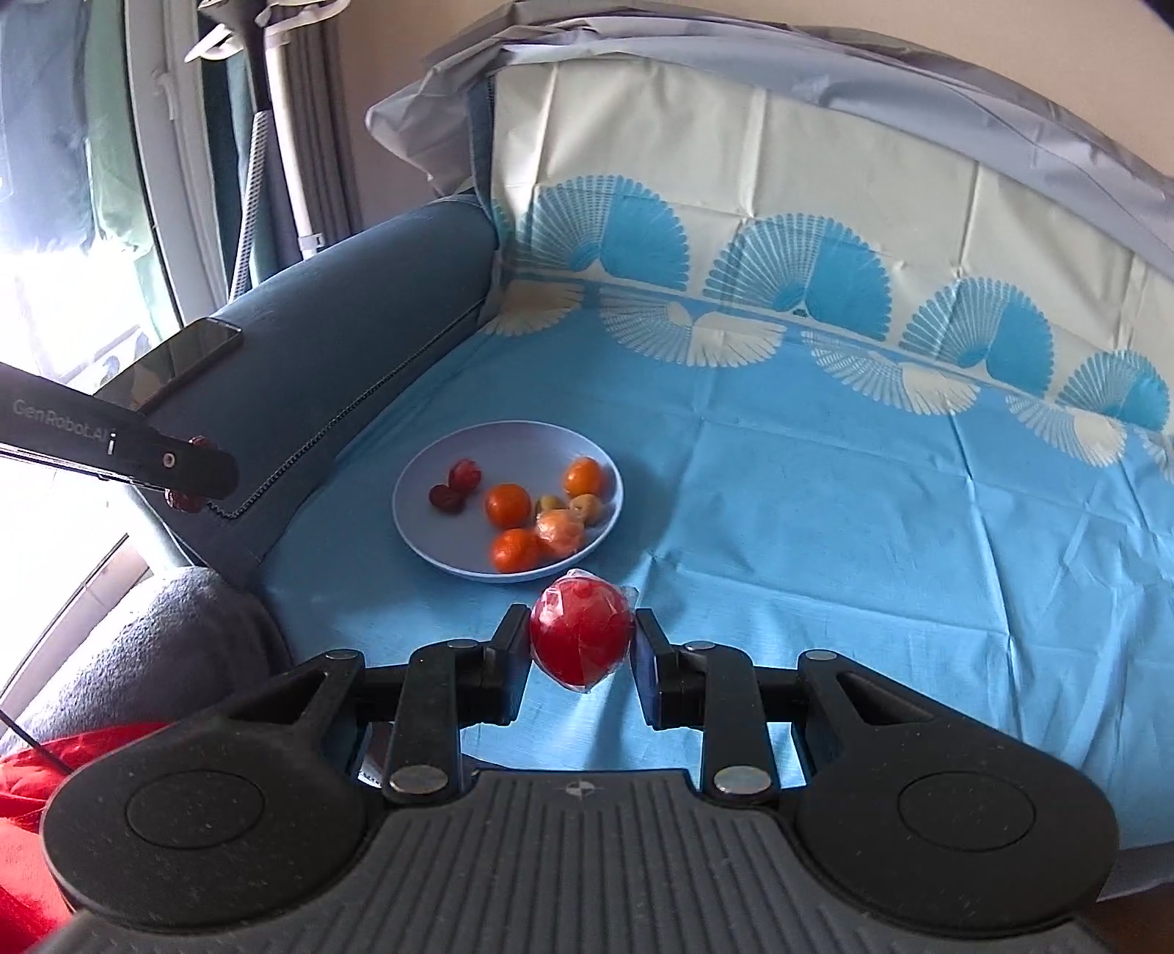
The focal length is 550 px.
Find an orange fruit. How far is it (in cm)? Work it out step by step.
Pixel: (507, 501)
Edges: (485, 512), (530, 500)
Apparent span = sqrt((530 - 485)**2 + (512 - 500)**2) = 47 px
True span ~ 3.8 cm
Depth = focal length * true span / apparent span = 550 * 3.8 / 47 = 44.5 cm
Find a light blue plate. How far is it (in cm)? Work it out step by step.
Pixel: (532, 455)
Edges: (392, 501), (622, 501)
Apparent span = 622 - 392 = 230 px
True span ~ 19.5 cm
Depth = focal length * true span / apparent span = 550 * 19.5 / 230 = 46.6 cm
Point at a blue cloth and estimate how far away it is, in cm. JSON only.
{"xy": [1000, 574], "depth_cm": 39.2}
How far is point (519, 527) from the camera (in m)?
0.452
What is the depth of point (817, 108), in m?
0.547
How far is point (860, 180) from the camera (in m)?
0.581
